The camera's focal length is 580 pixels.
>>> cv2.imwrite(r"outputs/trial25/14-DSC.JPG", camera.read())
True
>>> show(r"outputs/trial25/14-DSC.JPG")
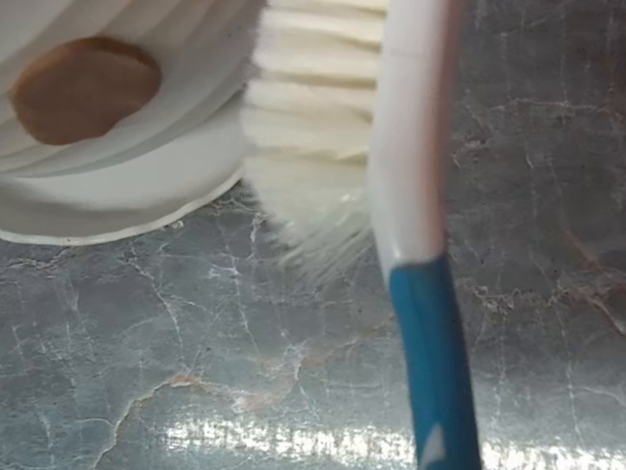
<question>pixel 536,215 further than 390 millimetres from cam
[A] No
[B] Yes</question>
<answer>[A] No</answer>
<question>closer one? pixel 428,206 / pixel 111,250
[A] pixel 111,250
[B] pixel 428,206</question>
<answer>[B] pixel 428,206</answer>
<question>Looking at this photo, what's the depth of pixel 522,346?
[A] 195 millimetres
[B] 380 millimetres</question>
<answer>[A] 195 millimetres</answer>
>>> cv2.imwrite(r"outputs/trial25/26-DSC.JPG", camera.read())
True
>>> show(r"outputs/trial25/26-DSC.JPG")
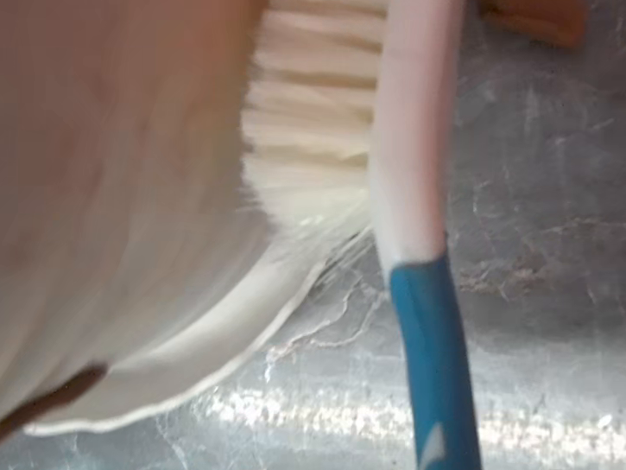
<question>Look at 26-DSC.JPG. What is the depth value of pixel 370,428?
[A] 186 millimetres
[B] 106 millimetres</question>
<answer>[A] 186 millimetres</answer>
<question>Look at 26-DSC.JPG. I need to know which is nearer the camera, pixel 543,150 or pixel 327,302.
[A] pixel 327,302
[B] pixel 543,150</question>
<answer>[B] pixel 543,150</answer>
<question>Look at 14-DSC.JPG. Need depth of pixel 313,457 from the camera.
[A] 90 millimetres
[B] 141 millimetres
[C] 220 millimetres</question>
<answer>[C] 220 millimetres</answer>
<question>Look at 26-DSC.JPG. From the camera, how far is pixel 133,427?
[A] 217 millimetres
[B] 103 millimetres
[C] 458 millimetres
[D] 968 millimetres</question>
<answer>[A] 217 millimetres</answer>
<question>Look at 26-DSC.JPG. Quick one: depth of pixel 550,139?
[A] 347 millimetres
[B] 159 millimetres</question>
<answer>[B] 159 millimetres</answer>
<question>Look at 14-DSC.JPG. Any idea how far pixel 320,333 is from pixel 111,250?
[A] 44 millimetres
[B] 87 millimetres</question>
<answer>[B] 87 millimetres</answer>
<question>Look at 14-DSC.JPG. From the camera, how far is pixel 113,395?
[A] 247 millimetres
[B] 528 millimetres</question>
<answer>[A] 247 millimetres</answer>
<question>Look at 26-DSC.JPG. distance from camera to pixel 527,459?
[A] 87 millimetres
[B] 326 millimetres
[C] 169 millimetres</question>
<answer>[C] 169 millimetres</answer>
